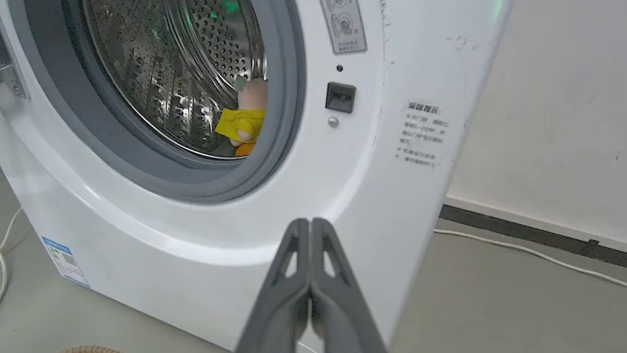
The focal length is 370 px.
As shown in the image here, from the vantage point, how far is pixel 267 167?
1.198 ft

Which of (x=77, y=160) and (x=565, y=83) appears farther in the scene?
(x=565, y=83)

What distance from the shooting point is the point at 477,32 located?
26.0 centimetres

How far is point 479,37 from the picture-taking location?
260mm

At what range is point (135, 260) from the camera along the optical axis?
0.48m

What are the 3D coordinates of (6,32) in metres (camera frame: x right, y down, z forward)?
(-0.323, -0.152, 0.404)

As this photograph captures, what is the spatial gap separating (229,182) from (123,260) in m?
0.23

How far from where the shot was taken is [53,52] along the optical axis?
0.46 meters

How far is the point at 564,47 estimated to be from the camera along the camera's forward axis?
0.59 meters

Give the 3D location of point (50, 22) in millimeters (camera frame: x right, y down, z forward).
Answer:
(-303, -176, 449)

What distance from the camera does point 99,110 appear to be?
0.51m

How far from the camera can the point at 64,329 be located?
61.5 cm

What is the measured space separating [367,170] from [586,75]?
481 millimetres

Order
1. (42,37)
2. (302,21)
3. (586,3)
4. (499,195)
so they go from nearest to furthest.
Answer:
1. (302,21)
2. (42,37)
3. (586,3)
4. (499,195)

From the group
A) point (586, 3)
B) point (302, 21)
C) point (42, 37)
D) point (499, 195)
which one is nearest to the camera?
point (302, 21)

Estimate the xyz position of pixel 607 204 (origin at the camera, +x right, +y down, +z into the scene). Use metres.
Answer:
(0.520, 0.049, 0.657)

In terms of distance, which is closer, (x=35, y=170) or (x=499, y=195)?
(x=35, y=170)

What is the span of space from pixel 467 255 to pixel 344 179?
49.8cm

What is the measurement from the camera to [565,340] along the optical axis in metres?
0.61

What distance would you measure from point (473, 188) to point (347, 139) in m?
0.48

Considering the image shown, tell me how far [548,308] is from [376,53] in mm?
611

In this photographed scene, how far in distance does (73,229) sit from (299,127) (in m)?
0.38
